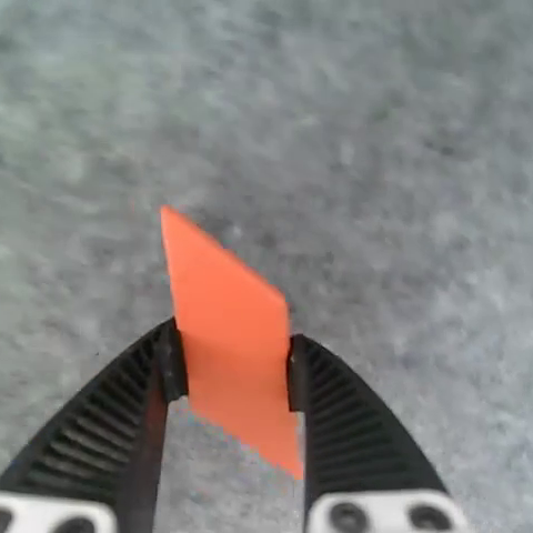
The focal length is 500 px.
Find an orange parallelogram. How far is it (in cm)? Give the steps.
Pixel: (232, 319)
Edges: (183, 350), (288, 333)
Size in pixels = sqrt((288 - 183)^2 + (350 - 333)^2) = 106 px
Physical size: about 2.7 cm
Depth = focal length * physical size / size in pixels = 500 * 2.7 / 106 = 12.7 cm
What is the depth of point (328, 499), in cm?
7.8
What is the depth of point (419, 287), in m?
0.148
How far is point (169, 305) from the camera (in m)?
0.140
